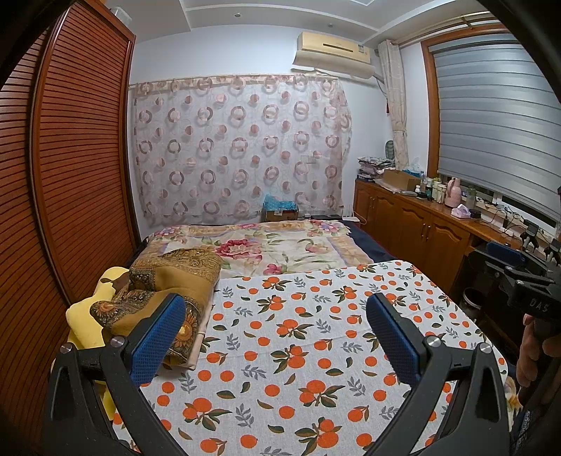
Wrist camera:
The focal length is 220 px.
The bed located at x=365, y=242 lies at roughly 1.28 meters from the camera.
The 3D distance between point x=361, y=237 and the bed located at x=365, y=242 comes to 0.08 meters.
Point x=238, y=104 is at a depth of 1.76 meters.
